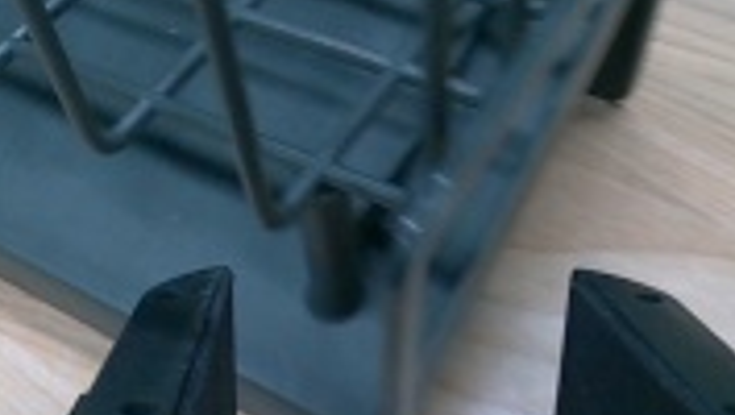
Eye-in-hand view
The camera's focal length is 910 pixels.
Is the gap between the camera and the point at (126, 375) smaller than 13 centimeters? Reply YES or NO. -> YES
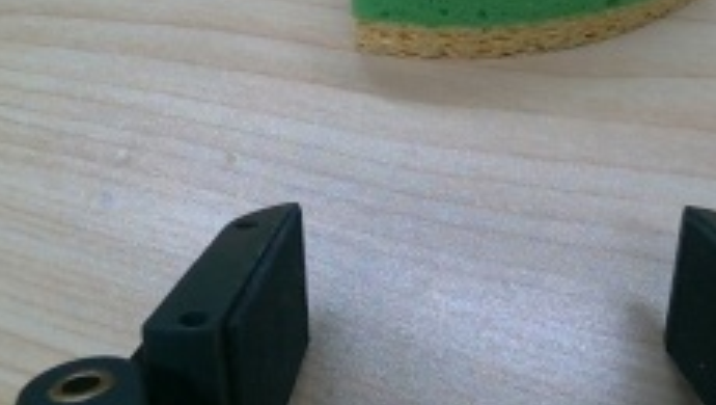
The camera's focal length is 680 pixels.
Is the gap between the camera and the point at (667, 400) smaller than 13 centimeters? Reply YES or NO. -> YES
